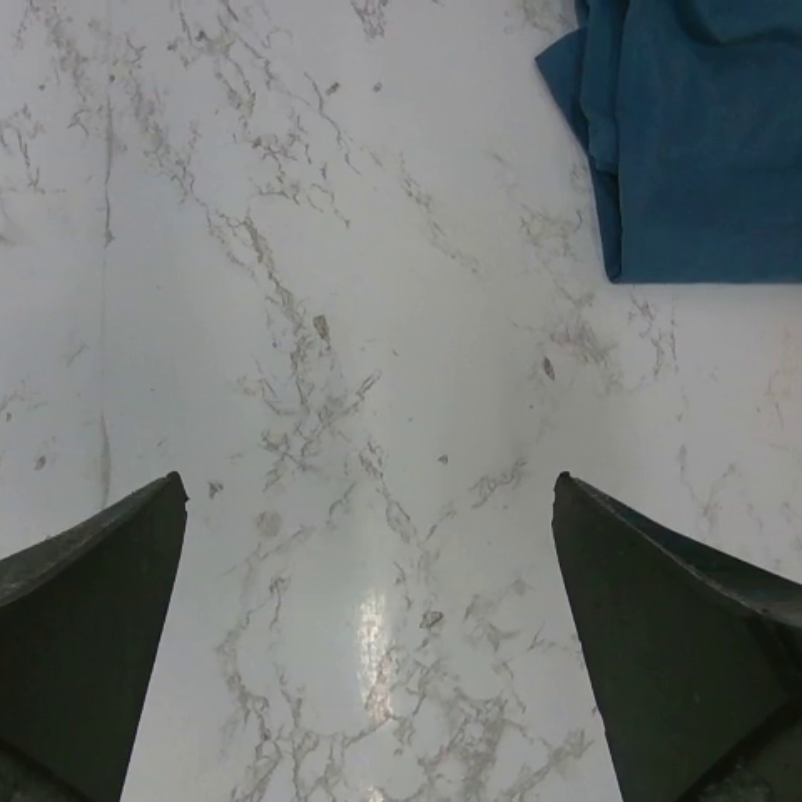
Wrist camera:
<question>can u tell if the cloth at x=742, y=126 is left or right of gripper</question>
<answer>right</answer>
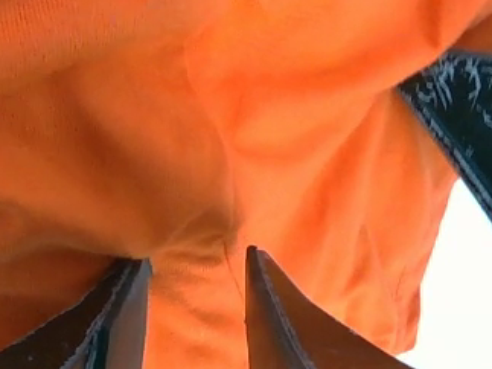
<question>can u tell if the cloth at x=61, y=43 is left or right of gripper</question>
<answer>left</answer>
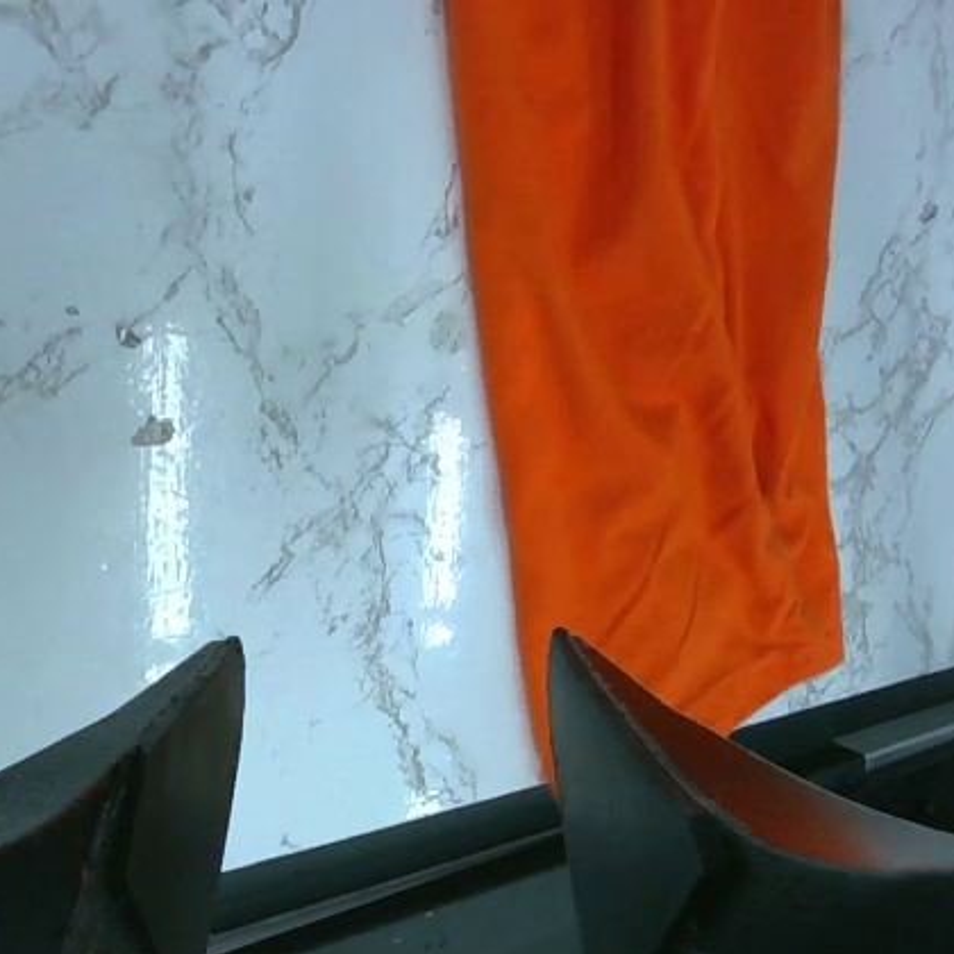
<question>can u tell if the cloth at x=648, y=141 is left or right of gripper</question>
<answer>right</answer>
